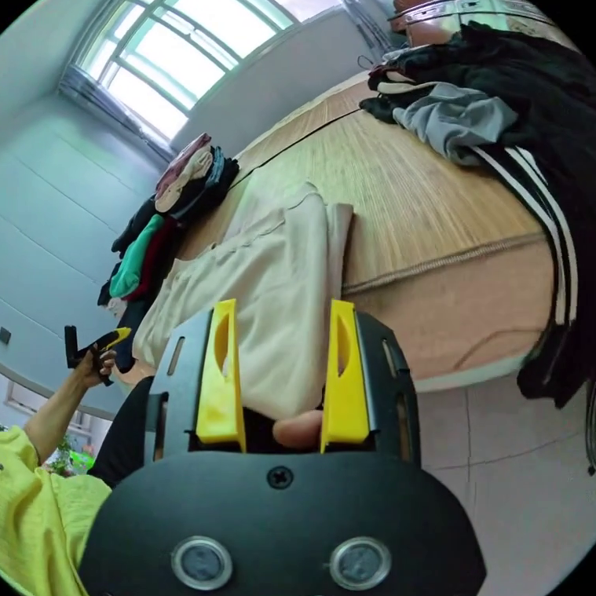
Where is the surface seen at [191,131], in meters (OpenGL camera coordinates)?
(-1.097, 1.794, -1.784)

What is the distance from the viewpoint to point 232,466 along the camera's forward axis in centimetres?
4.3

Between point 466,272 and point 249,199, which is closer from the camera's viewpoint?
point 466,272

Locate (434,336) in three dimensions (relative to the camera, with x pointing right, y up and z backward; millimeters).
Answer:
(143, -38, -202)

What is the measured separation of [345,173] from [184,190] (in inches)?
30.01

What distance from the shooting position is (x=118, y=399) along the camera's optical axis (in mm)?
1331

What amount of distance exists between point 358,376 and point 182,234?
117.4 cm

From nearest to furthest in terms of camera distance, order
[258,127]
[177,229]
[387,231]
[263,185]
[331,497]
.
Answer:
[331,497] < [387,231] < [263,185] < [177,229] < [258,127]

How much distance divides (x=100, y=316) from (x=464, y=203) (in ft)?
7.31

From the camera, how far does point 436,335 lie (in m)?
0.20

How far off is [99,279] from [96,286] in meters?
0.06

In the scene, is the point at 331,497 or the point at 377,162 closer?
the point at 331,497

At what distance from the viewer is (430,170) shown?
25.2cm

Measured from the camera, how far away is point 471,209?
0.18 metres

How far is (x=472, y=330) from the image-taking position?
7.30 inches

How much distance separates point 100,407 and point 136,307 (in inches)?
51.73

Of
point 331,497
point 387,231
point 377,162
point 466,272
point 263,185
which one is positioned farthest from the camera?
point 263,185

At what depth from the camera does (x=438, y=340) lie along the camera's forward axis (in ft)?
0.67

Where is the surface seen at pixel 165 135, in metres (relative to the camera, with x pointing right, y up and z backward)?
(-1.477, 1.898, -1.837)

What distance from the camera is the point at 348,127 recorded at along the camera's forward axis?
0.52 m

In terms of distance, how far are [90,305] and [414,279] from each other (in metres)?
2.18

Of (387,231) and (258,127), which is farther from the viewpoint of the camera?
(258,127)

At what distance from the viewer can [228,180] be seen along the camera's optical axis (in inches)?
36.99
